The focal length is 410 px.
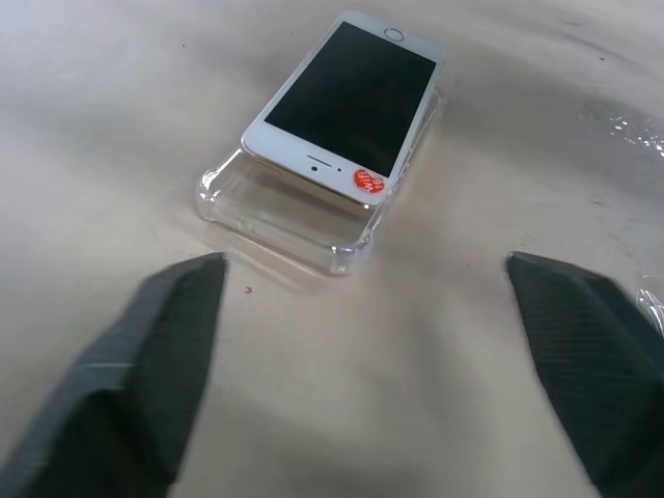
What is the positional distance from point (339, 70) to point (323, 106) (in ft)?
0.084

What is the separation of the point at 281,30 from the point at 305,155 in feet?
0.370

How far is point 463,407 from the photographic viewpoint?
0.105 metres

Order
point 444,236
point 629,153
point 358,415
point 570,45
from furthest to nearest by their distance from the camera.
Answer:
point 570,45 → point 629,153 → point 444,236 → point 358,415

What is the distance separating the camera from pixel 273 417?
95 mm

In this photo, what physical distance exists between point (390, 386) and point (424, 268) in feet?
0.141

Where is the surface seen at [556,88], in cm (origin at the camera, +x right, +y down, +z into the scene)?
(13.1, -9.4, 23.5)

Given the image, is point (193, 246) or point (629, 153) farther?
point (629, 153)

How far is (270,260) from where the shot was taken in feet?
0.430

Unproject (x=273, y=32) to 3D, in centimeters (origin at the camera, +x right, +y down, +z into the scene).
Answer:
(-3.1, -11.3, 21.0)

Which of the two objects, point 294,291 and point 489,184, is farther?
point 489,184

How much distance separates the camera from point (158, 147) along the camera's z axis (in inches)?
5.83

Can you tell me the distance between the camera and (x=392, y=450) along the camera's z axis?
0.319ft

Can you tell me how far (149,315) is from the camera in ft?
0.214

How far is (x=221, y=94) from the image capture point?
173 mm

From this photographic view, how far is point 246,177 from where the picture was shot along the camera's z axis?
0.485 ft

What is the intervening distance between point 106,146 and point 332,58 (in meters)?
0.096

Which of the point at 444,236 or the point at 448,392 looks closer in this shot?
the point at 448,392

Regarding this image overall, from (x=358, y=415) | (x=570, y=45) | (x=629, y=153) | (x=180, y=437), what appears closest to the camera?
(x=180, y=437)

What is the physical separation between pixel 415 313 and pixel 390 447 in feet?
0.134

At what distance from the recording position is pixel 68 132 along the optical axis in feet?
0.470

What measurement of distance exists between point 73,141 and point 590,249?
196mm

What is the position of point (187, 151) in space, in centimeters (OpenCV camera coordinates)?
(-5.3, -3.6, 15.0)
